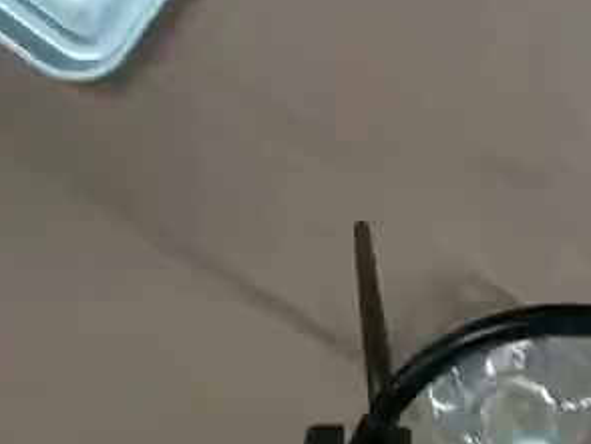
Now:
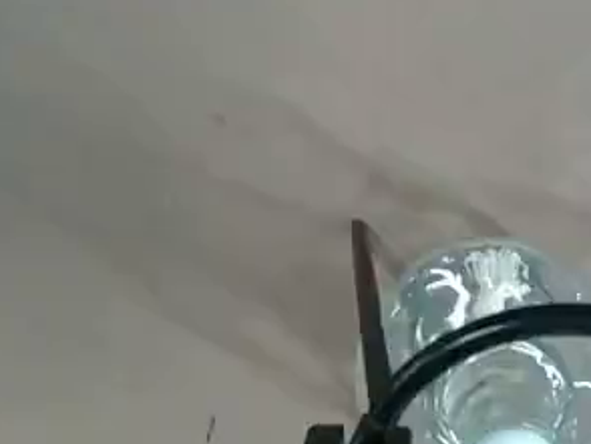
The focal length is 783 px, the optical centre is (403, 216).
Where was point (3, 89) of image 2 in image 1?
[173, 204]
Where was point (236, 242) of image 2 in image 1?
[337, 304]
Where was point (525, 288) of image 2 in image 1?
hidden
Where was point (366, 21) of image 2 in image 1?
[428, 154]
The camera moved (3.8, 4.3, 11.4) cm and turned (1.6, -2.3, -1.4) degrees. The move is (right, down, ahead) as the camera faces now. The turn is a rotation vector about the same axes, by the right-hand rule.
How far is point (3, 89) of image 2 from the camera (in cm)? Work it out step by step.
In image 1: (173, 204)
Lens distortion: small
Corrected for the turn = (173, 204) rotated by (-1.6, 2.3, 1.4) degrees = (207, 221)
Shift in x = 207 - 3 = 204 px
Pixels from centre = 207 - 403 = -196 px
Depth = (focal length × move right - pixels from centre × move ahead) / shift = (783 × 3.8 - (-196) × 11.4) / 204 = (2975.4 - (-2234.4)) / 204 = 5209.8 / 204 = 25.5 cm
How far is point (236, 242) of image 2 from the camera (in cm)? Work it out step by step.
In image 1: (337, 304)
Lens distortion: small
Corrected for the turn = (337, 304) rotated by (-1.6, 2.3, 1.4) degrees = (366, 325)
Shift in x = 366 - 236 = 130 px
Pixels from centre = 366 - 403 = -37 px
Depth = (focal length × move right - pixels from centre × move ahead) / shift = (783 × 3.8 - (-37) × 11.4) / 130 = (2975.4 - (-421.8)) / 130 = 3397.2 / 130 = 26.1 cm
